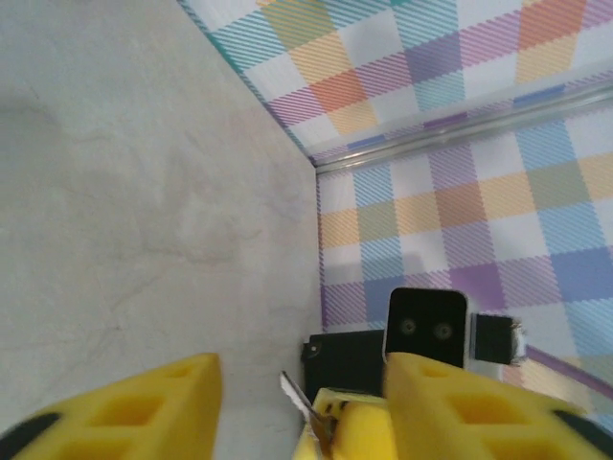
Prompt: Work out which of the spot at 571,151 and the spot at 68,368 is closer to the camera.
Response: The spot at 68,368.

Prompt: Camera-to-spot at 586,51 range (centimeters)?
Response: About 64.2 centimetres.

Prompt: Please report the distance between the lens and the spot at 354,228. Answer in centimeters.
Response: About 86.5 centimetres.

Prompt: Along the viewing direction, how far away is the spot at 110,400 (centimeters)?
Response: About 6.8 centimetres.

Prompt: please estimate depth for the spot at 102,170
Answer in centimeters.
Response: About 33.7 centimetres.

